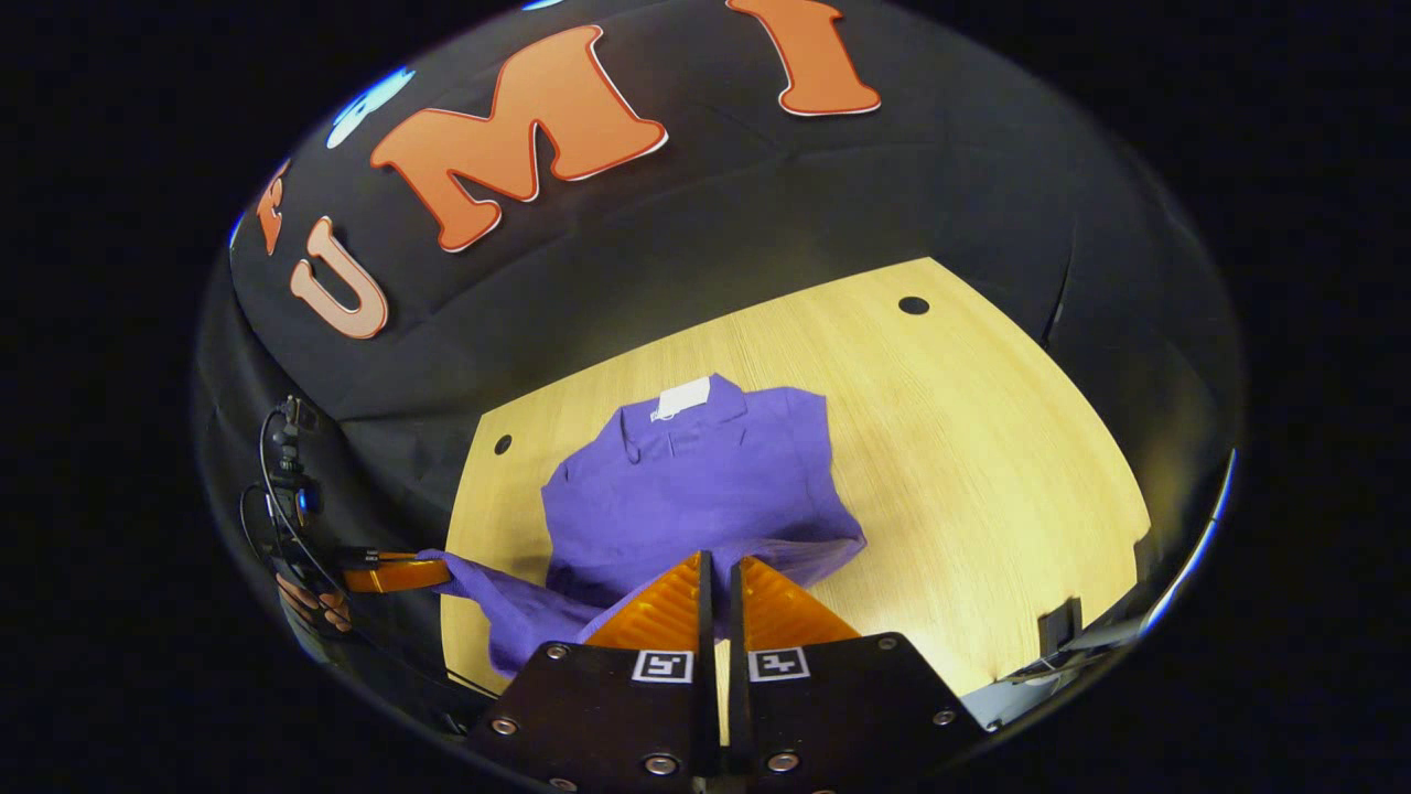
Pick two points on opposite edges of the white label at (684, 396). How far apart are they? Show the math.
Real span: about 9.6 cm
Edge pixels: (653, 411), (709, 385)
Span in the image = sqrt((709 - 653)^2 + (411 - 385)^2) = 62 px
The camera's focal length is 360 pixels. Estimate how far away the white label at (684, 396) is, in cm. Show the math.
Distance = focal length * real span / span in the image = 360 * 9.6 / 62 = 55.7 cm
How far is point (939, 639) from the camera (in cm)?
20.7
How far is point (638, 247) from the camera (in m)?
0.464
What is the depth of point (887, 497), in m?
0.333
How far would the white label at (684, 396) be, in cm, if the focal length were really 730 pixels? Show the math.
Distance = focal length * real span / span in the image = 730 * 9.6 / 62 = 113.0 cm
